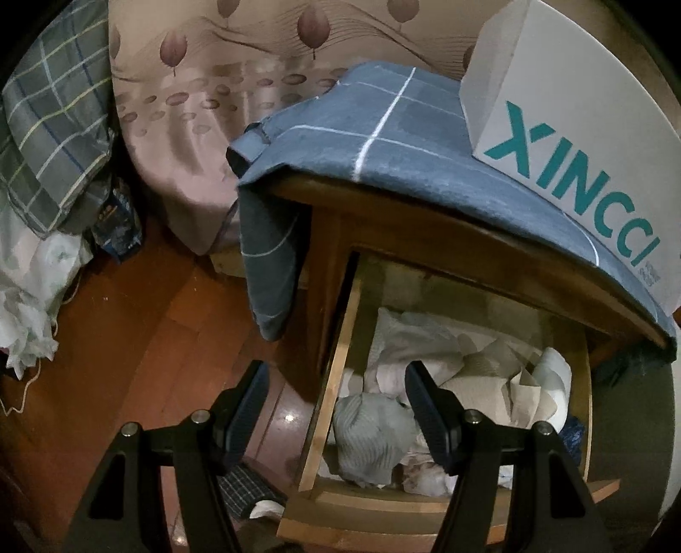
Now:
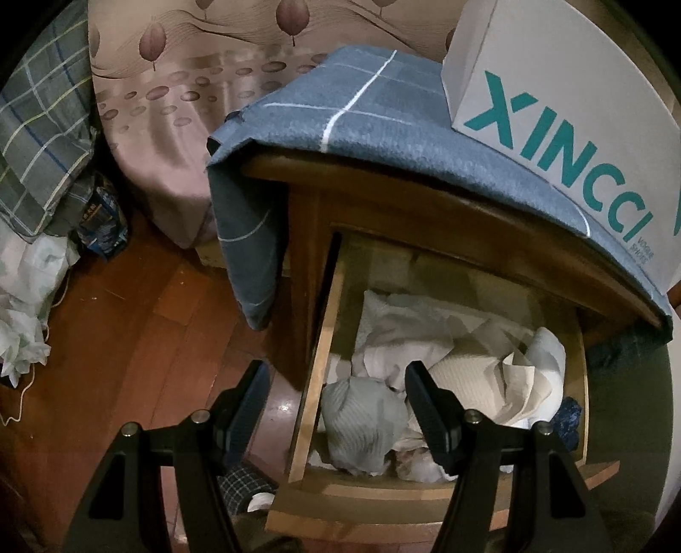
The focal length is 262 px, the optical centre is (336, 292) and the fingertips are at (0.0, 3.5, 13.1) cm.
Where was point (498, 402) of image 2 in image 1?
[504, 419]
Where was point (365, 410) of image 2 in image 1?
[376, 424]
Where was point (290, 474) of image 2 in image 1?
[300, 484]
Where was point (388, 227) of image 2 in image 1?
[406, 249]
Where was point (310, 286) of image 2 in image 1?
[326, 302]
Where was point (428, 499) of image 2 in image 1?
[433, 512]
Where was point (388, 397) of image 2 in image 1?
[398, 412]
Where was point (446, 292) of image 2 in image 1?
[457, 310]
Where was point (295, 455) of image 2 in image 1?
[306, 466]
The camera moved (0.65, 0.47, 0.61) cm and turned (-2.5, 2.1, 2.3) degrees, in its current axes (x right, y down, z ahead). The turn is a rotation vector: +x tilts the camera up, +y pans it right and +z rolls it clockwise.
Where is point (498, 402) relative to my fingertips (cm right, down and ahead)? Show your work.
In image 1: (504, 419)
Lens distortion: too large to triangulate
Estimated depth ≈ 17.7 cm
Right of the camera ≈ 13.8 cm
Down from the camera ≈ 9.3 cm
Offset = (right, down, depth) − fingertips = (13.8, 9.3, 17.7) − (0.0, 3.5, 13.1) = (13.8, 5.8, 4.6) cm
Would closing now pinch that exact spot? no
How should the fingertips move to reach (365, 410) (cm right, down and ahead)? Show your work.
In image 1: (376, 424)
Lens distortion: too large to triangulate
Estimated depth ≈ 19.0 cm
Right of the camera ≈ 2.3 cm
Down from the camera ≈ 9.2 cm
Offset = (right, down, depth) − fingertips = (2.3, 9.2, 19.0) − (0.0, 3.5, 13.1) = (2.3, 5.7, 5.9) cm
Would closing now pinch that exact spot? no
